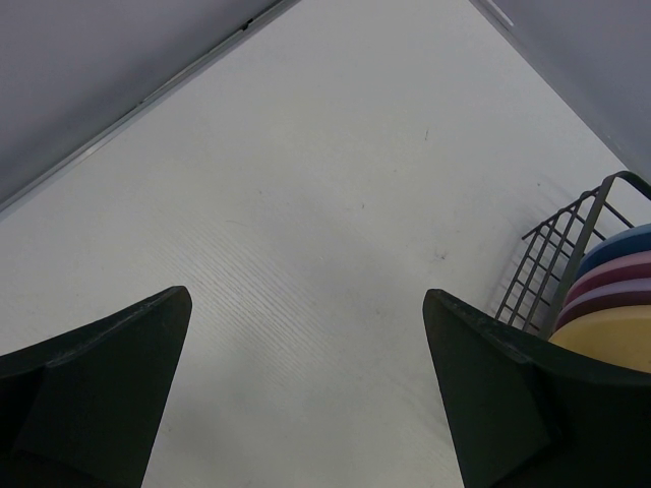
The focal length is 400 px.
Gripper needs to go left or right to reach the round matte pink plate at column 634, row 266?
right
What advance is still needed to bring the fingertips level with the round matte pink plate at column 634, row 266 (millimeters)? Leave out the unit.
92
